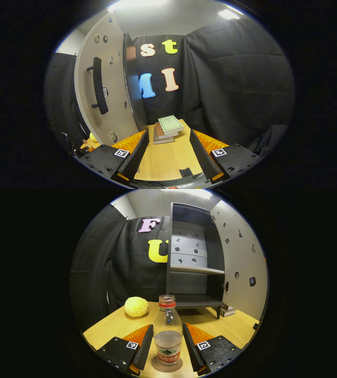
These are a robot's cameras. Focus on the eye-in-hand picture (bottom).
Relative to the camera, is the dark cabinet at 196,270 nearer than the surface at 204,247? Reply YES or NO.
YES
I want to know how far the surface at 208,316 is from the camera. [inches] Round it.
About 19 inches
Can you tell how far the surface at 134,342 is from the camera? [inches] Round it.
About 3 inches
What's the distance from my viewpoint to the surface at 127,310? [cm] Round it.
About 43 centimeters
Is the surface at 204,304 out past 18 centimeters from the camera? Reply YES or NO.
YES
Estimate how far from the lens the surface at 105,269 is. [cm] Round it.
About 80 centimeters
